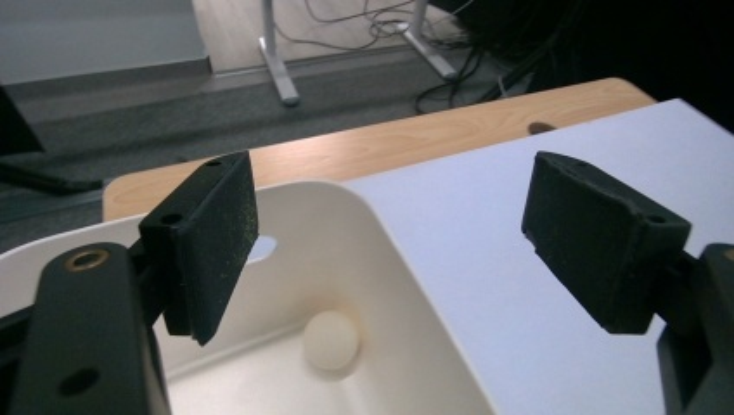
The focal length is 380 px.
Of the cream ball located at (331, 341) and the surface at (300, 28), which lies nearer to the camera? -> The cream ball located at (331, 341).
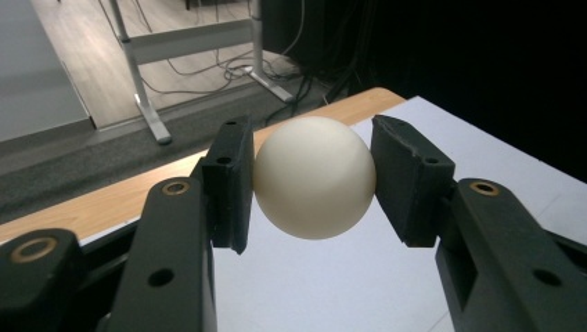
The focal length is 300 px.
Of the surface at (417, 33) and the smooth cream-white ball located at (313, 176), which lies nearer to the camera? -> The smooth cream-white ball located at (313, 176).
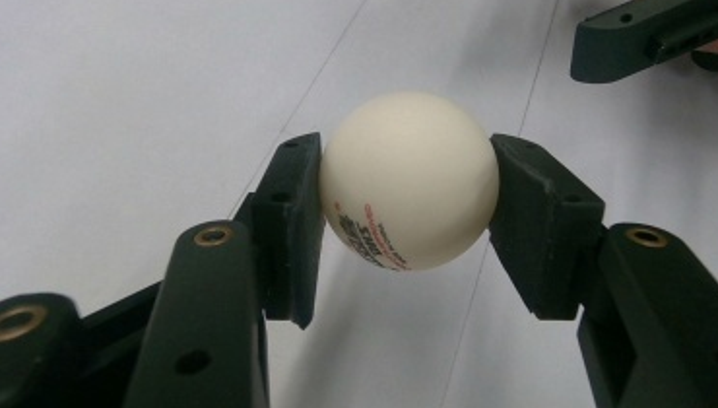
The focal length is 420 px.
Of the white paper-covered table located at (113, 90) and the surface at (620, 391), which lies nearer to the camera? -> The surface at (620, 391).
